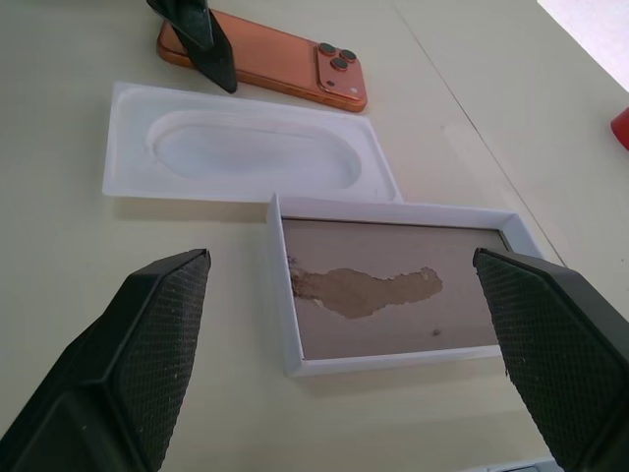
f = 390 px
(1) Work out how far the phone at <275, 59> is from the white box at <393, 294>. [mm] Roughly is fine.
Solution: 202 mm
(2) dist point <84, 356> to point <588, 412>? [mm] Roughly is fine.
Solution: 79 mm
(3) Please report the distance between the lens and the phone at <275, 59>. [mm] Roughly is fine.
Solution: 302 mm
(4) does the white box at <393, 294> sit closer to the lens than point <588, 412> does
Solution: No
(5) Estimate the camera's range to point <84, 356>. [mm] Roughly is fine.
Solution: 57 mm
(6) If I'm looking through this camera, how far away is point <144, 285>? [mm] Roughly is fine.
Solution: 70 mm
